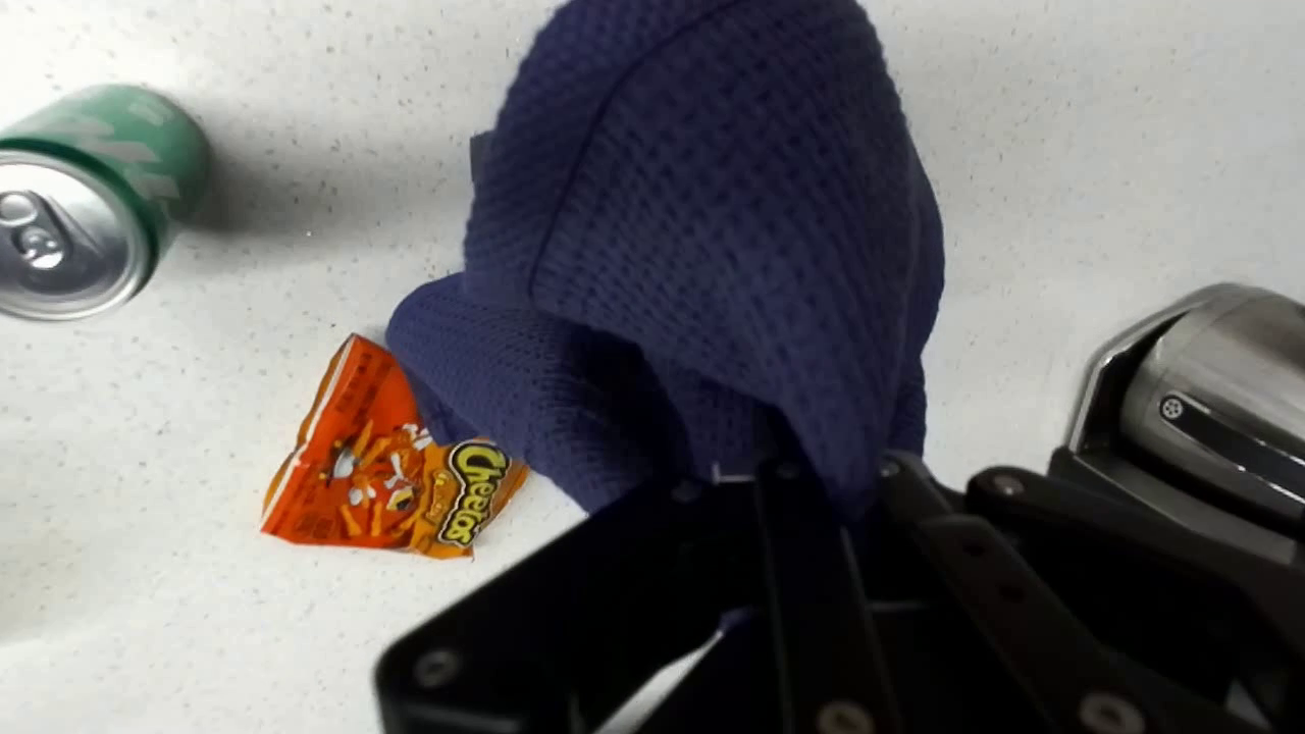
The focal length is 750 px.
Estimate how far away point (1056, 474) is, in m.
0.564
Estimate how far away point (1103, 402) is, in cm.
53.0
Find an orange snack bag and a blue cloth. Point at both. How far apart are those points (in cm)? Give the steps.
Orange snack bag: pixel (373, 487), depth: about 36.0 cm
Blue cloth: pixel (745, 187), depth: about 11.4 cm
Gap across the image: about 17.3 cm
Depth gap = 36.0 - 11.4 = 24.6 cm
Straight-line distance = sqrt(gap across the image^2 + depth gap^2) = sqrt(17.3^2 + 24.6^2) = 30.1 cm
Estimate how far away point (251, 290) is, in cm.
33.9
